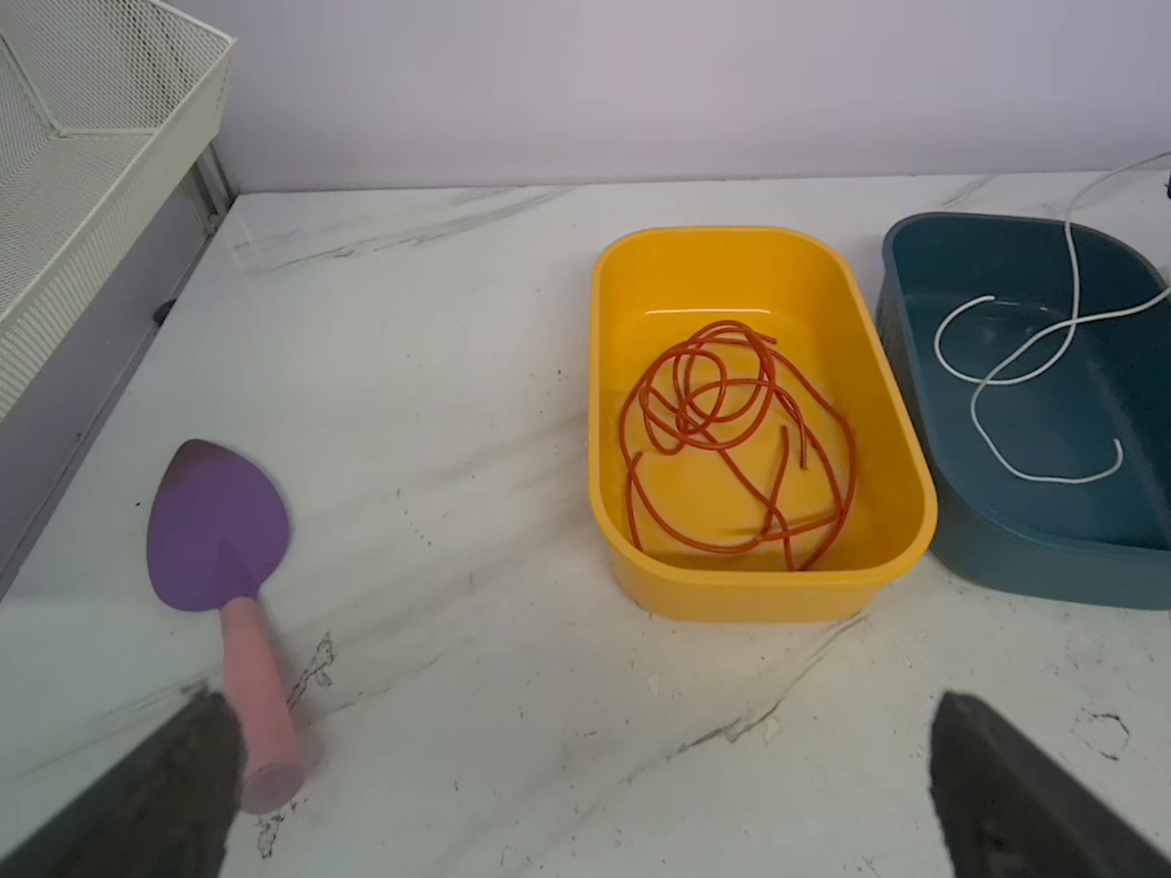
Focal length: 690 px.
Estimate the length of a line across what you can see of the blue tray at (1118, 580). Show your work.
Actual span ≈ 24.3 cm
Edge pixels: (1047, 219), (1135, 608)
Span in pixels = √((1135 - 1047)² + (608 - 219)²) = 399 px
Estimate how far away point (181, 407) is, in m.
0.459
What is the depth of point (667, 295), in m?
0.491
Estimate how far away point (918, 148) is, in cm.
64.6
